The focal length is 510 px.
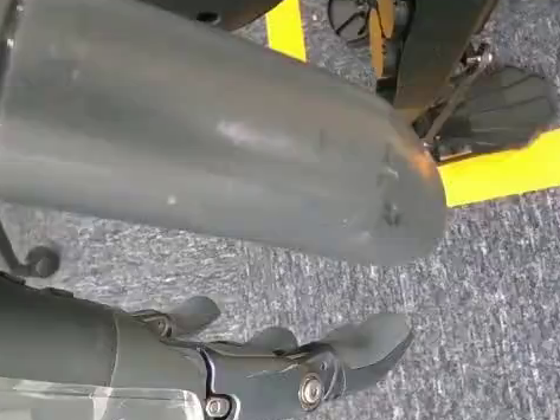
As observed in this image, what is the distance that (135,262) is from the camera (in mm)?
739

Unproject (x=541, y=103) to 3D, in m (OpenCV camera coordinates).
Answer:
(0.247, -0.101, 0.483)

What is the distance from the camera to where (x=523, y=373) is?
47.6cm

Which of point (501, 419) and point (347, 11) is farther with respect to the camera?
point (347, 11)

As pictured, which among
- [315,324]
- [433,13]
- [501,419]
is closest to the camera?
[433,13]

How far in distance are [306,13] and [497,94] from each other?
26.0 cm

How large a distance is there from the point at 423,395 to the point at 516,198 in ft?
0.712

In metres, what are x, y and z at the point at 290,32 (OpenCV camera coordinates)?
(0.013, -0.225, 0.645)

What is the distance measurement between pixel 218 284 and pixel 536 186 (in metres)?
0.387

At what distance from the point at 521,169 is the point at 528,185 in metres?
0.016

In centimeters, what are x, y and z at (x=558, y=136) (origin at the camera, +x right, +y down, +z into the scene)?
(26.0, -6.9, 48.0)

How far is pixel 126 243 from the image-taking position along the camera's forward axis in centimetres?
75.5

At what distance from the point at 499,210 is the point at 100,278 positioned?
568mm

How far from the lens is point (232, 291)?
0.652 m

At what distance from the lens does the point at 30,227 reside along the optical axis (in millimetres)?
875

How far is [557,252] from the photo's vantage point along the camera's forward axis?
472 millimetres

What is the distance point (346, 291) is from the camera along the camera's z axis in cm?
57.4

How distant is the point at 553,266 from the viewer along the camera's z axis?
47.2 centimetres

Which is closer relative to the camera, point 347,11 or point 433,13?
point 433,13

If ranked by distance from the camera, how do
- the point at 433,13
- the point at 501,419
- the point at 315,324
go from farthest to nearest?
the point at 315,324 > the point at 501,419 > the point at 433,13

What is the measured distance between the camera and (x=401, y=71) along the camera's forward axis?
1.169ft
